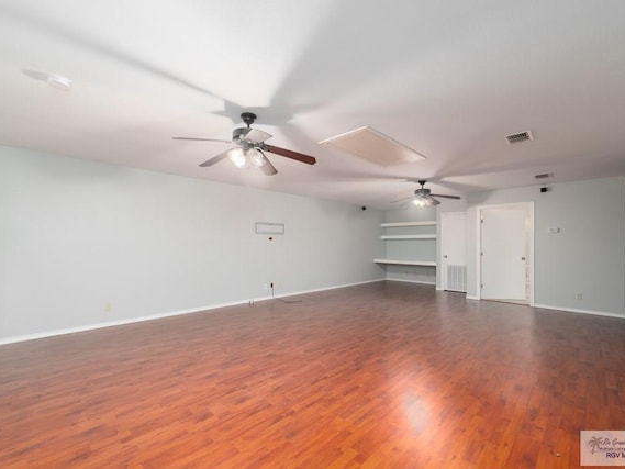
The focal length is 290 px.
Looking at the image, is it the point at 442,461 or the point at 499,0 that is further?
the point at 442,461

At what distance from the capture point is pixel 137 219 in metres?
4.79

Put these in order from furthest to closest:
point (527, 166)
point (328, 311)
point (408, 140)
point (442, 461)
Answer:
1. point (328, 311)
2. point (527, 166)
3. point (408, 140)
4. point (442, 461)

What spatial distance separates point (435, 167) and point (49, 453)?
16.6ft

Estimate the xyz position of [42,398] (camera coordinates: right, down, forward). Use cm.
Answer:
(-225, 136, 240)

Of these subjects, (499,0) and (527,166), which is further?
(527,166)

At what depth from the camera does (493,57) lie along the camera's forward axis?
1.87 m

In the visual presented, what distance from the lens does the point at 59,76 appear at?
6.99 feet

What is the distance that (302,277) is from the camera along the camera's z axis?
293 inches

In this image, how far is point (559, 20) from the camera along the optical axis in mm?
1560

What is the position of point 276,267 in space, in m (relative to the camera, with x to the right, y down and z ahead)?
(-0.86, 0.78, 6.84)

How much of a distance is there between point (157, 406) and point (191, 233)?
3571mm

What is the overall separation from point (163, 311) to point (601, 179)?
818 cm

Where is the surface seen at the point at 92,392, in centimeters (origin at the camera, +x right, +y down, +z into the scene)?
(-191, 137, 251)

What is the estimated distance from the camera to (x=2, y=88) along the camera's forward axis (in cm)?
231

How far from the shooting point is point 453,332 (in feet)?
13.9

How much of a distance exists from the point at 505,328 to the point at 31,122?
653 centimetres

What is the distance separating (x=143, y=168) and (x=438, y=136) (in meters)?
4.47

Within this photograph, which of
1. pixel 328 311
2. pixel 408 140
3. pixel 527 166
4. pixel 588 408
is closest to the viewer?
pixel 588 408

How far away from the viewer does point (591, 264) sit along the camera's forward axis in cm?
540

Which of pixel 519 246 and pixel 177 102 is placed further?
pixel 519 246

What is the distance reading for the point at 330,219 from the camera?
821cm

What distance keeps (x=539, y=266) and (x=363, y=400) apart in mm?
5497
